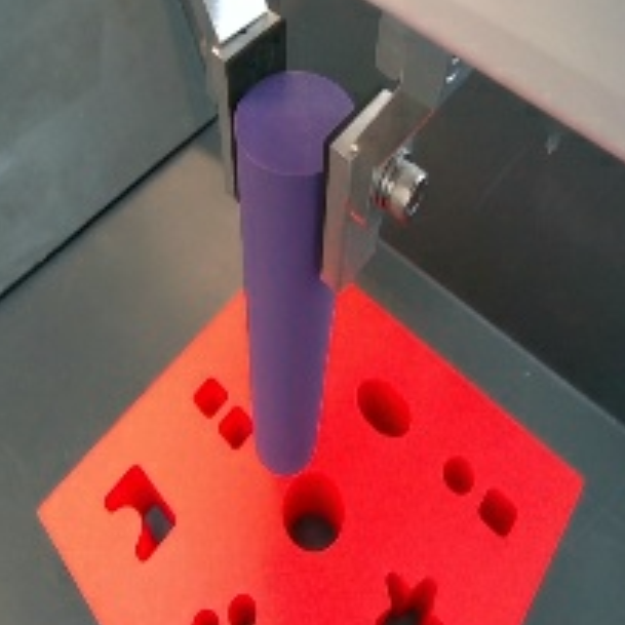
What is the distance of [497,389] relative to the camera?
373mm

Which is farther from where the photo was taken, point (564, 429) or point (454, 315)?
point (454, 315)

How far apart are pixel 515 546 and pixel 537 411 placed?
0.386 feet

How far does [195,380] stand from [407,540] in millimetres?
150

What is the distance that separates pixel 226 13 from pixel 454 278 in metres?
0.31

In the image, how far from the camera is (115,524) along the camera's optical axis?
26.7 cm

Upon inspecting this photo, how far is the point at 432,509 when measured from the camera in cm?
27.8

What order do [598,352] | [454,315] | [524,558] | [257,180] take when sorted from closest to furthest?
1. [257,180]
2. [524,558]
3. [598,352]
4. [454,315]

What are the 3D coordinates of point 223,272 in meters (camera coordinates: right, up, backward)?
(-0.079, 0.026, -0.420)

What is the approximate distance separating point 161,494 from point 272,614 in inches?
3.26

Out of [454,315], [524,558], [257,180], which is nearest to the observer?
[257,180]

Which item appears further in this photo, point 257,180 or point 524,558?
point 524,558

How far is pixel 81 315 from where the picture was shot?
0.40 m

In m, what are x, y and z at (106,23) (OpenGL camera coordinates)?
(-0.204, 0.216, -0.458)

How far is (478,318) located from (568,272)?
80 mm

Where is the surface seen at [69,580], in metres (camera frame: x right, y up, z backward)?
(-0.158, -0.131, -0.297)

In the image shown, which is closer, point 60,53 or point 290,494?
point 290,494

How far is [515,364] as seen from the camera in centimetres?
38.4

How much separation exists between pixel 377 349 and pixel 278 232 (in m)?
0.21

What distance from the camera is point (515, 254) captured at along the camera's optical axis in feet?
1.17

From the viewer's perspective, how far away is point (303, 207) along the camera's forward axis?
0.415 feet

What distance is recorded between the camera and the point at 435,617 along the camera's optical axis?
0.25 m

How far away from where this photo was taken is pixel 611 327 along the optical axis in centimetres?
33.3
